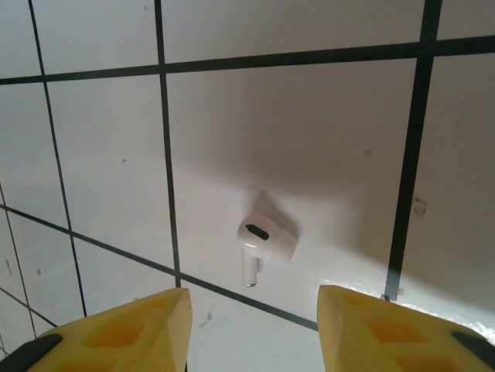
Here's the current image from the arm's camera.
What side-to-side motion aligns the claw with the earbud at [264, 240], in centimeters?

0.4 cm to the right

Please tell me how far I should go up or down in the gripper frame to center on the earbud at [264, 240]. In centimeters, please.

0.6 cm up

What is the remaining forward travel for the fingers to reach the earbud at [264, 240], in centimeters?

2.4 cm

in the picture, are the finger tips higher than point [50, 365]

yes

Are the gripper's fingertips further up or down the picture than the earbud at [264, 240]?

down

